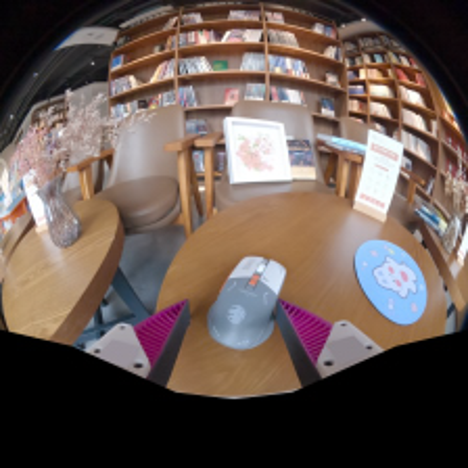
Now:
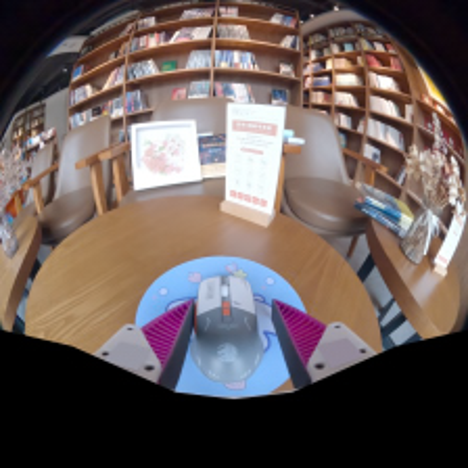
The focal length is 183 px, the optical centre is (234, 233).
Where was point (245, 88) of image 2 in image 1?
[298, 95]
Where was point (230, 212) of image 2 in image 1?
[361, 210]
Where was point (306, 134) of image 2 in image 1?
hidden
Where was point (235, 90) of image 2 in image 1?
[289, 96]
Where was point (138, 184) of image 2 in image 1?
[235, 178]
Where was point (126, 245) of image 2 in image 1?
[304, 229]
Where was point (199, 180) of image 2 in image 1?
[290, 180]
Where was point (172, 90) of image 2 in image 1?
[224, 90]
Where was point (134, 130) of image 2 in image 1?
[230, 123]
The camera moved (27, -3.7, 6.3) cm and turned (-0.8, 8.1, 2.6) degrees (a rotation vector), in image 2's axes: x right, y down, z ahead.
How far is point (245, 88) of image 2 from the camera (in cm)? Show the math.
Same point in image 1: (298, 95)
Lens distortion: too large to triangulate
Depth ≈ 128.8 cm
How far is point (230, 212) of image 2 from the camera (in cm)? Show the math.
Same point in image 1: (361, 210)
Lens distortion: too large to triangulate
Depth ≈ 36.5 cm
